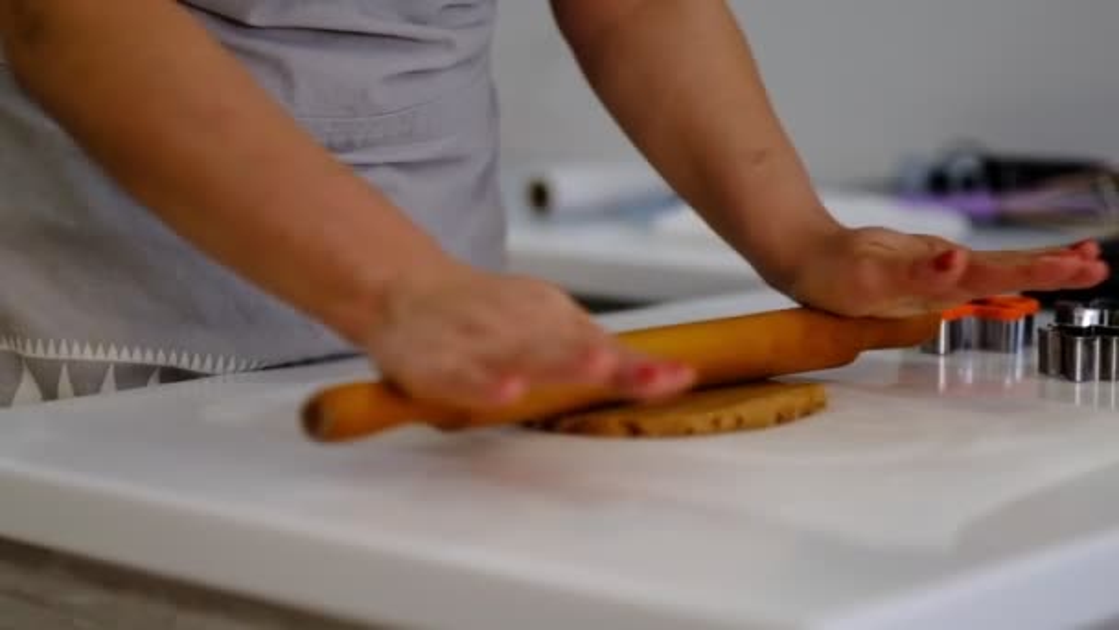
### How wide is the wooden rolling pin near (667, 341), for grasping purposes, in meters? Number only.
0.04

### Report the longest visible dimension of the wooden rolling pin near (667, 341). I need it in meters. Number only.
0.37

### How long is the rolled dough near (696, 411) in actual size, in meters? Number only.
0.17

### Looking at this photo, what's the depth of the rolled dough near (696, 411), in meters? Number only.
1.63

### What depth does the camera see the wooden rolling pin near (667, 341) at, in meters? Number only.
1.67

